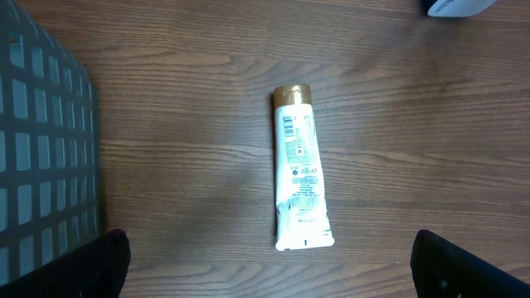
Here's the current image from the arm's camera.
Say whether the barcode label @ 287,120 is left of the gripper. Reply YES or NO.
NO
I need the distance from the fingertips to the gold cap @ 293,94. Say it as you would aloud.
twenty-six centimetres
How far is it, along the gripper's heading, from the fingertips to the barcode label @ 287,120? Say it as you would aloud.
twenty-four centimetres
